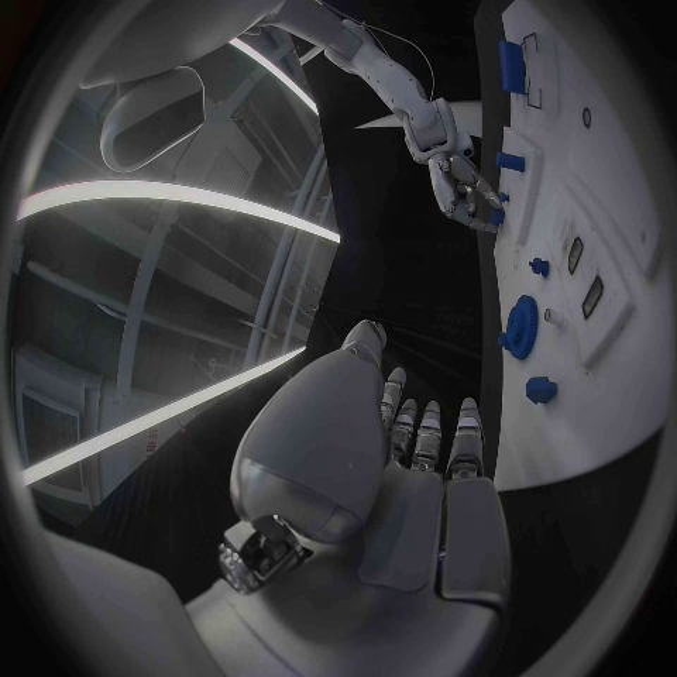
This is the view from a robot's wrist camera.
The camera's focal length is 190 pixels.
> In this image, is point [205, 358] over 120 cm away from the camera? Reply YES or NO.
YES
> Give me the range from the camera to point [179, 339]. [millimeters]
1751 mm
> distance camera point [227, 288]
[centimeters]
199.8 cm
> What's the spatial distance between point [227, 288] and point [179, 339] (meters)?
0.744 m
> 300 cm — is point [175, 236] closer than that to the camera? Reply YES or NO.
YES
